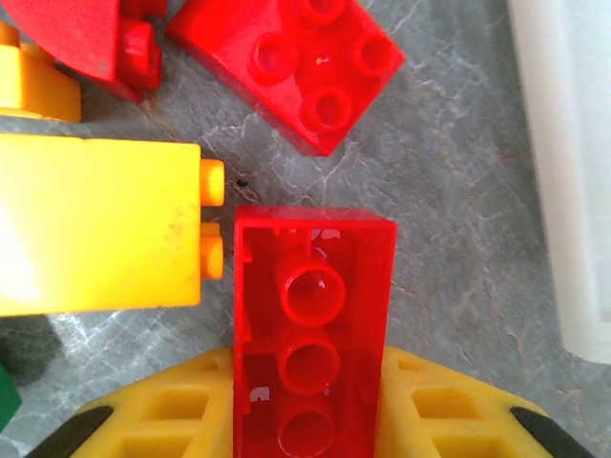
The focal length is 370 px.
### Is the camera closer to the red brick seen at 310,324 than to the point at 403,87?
Yep.

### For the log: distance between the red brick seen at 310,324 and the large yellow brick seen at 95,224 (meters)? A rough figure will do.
The red brick seen at 310,324 and the large yellow brick seen at 95,224 sit about 0.04 m from each other.

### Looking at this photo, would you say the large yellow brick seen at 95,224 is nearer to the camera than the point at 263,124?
Yep.

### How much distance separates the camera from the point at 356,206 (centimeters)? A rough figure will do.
From the lens, the point at 356,206 is about 11 cm away.

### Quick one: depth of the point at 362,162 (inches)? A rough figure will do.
From the viewpoint of this photo, the point at 362,162 is 4 in away.

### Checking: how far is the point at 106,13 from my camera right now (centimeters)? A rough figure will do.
The z-distance from the camera to the point at 106,13 is 6 cm.

